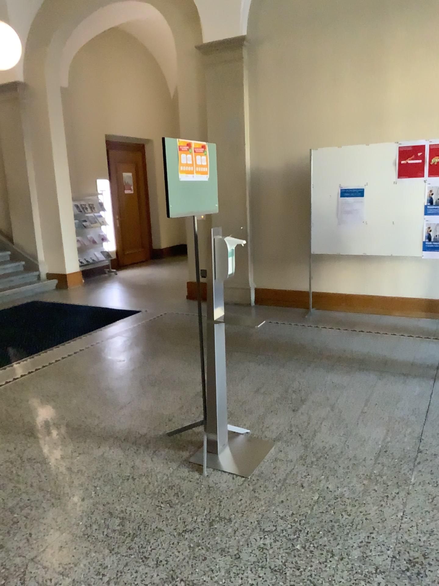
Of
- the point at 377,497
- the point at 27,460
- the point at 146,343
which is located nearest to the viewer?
the point at 377,497

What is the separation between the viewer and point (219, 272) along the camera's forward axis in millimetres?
2637

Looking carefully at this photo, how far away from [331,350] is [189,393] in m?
1.53

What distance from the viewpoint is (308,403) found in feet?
11.5

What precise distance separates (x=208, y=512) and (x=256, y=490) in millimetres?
297

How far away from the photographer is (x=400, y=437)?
9.78 feet

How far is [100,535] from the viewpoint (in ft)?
7.34

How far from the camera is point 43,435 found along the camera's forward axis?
10.5ft

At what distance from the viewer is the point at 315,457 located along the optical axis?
280 centimetres

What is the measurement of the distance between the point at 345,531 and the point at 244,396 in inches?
59.1

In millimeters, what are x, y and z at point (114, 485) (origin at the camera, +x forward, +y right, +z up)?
(2613, -558, -1062)

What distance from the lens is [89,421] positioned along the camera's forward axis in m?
3.36

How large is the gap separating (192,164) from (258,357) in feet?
7.35

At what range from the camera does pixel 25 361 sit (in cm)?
453

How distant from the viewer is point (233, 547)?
2141 millimetres

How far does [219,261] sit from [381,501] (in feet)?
4.79

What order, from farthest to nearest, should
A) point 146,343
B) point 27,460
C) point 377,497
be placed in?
point 146,343 > point 27,460 > point 377,497

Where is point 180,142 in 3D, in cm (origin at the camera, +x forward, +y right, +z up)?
(266, -21, 79)

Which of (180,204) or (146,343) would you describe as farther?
(146,343)

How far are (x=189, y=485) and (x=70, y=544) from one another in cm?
66

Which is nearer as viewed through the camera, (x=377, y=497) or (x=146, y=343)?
(x=377, y=497)

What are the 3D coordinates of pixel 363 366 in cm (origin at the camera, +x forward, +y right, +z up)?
(416, 123, -68)

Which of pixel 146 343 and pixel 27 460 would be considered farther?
pixel 146 343
